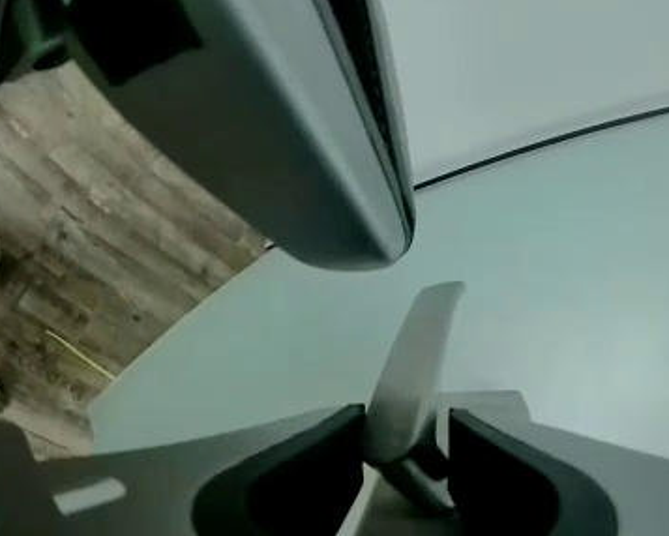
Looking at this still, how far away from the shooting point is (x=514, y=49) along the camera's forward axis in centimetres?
47.1

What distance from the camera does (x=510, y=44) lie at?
46.8cm

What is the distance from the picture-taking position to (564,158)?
1.518ft

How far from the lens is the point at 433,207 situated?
62.9 centimetres

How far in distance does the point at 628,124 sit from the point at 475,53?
0.402 metres

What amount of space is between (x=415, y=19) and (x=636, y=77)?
54.6 centimetres

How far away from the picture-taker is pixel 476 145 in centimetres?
63.8

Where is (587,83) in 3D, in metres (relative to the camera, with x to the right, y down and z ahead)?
(0.549, -0.448, 0.417)

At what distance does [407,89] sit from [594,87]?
0.468m

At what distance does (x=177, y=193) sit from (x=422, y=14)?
897mm

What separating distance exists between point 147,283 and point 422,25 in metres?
1.025

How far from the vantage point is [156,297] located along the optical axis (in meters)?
0.857

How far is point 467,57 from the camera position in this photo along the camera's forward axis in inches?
21.06

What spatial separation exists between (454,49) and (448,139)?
0.751 ft

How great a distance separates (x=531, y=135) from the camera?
0.547 metres

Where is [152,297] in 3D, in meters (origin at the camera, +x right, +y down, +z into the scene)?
(-0.565, 0.084, 0.849)

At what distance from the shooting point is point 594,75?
0.399m

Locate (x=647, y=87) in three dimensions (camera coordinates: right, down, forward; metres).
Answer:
(0.675, -0.443, 0.329)
